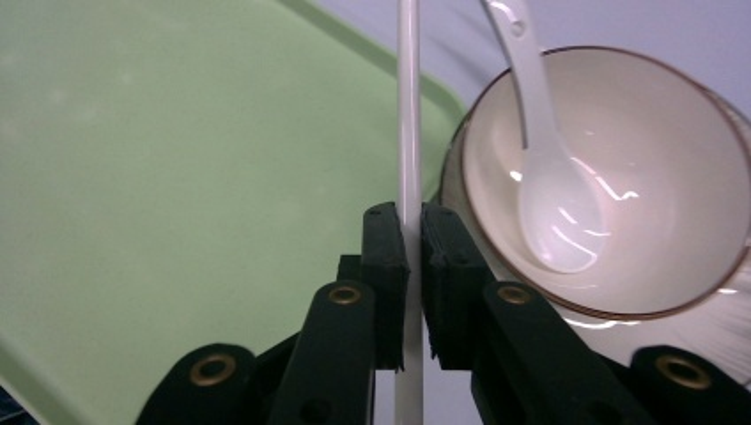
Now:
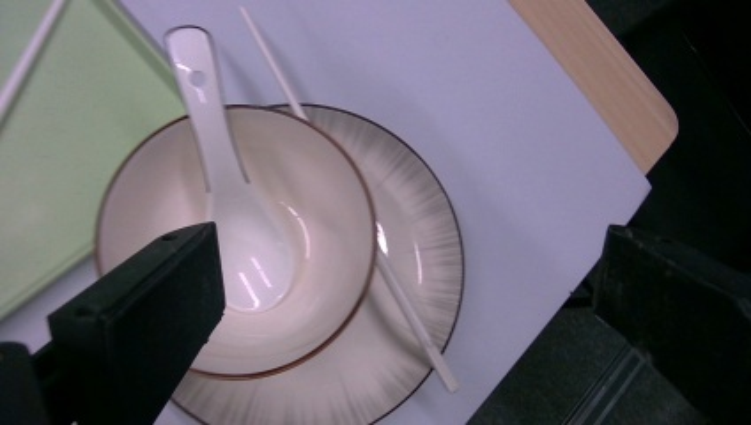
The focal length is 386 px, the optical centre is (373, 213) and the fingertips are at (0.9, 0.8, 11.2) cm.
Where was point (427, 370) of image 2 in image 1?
out of view
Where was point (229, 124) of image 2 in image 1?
[546, 71]
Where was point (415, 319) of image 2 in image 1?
out of view
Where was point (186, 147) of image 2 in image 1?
[506, 103]
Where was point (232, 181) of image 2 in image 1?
[546, 132]
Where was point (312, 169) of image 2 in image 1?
[617, 115]
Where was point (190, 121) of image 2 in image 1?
[512, 73]
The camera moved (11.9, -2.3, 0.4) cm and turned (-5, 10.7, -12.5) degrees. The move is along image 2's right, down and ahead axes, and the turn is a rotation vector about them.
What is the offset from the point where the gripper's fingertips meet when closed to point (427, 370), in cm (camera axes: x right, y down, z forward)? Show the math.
Match in image 1: out of view, so can't triangulate
Depth ≈ 21.8 cm
Right of the camera = (x - centre x) * depth / focal length = (427 - 373) * 21.8 / 386 = 3.0 cm
Down from the camera = (y - centre y) * depth / focal length = (370 - 213) * 21.8 / 386 = 8.9 cm
From the fingertips = (right, down, depth) - fingertips = (3.0, 8.9, 21.8) - (0.9, 0.8, 11.2) = (2.1, 8.1, 10.6) cm
If I closed now, would that point be between the fingertips? no
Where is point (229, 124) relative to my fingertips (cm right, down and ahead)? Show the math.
Match in image 1: (546, 71)
Lens distortion: small
With the camera's turn undone = (546, 71) rotated by (5, -10.7, 12.5) degrees = (498, 75)
Parallax in x = 498 - 229 = 269 px
Pixels from centre = 498 - 373 = 125 px
Depth = (focal length * move right - pixels from centre * move ahead) / parallax = (386 * 11.9 - 125 * 0.4) / 269 = (4593.4 - 50) / 269 = 4543.4 / 269 = 16.9 cm
Right of the camera = (x - centre x) * depth / focal length = (229 - 373) * 16.9 / 386 = -6.3 cm
Down from the camera = (y - centre y) * depth / focal length = (124 - 213) * 16.9 / 386 = -3.9 cm
From the fingertips = (right, down, depth) - fingertips = (-6.3, -3.9, 16.9) - (0.9, 0.8, 11.2) = (-7.2, -4.7, 5.7) cm
If I closed now, would that point be between the fingertips? no
